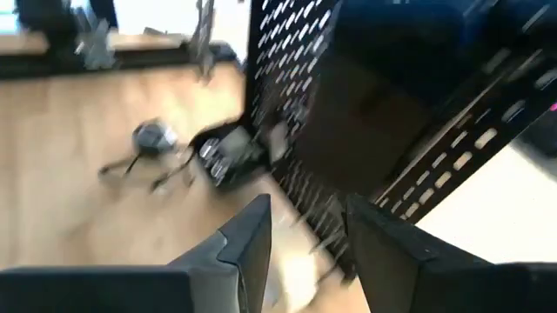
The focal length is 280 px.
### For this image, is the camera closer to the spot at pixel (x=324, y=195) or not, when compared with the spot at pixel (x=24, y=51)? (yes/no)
yes

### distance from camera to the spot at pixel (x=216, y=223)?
45.1cm

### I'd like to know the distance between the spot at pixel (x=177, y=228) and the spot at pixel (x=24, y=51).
54.0cm

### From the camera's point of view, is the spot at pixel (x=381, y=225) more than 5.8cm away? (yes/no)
yes

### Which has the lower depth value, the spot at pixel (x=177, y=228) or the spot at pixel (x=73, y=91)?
the spot at pixel (x=177, y=228)

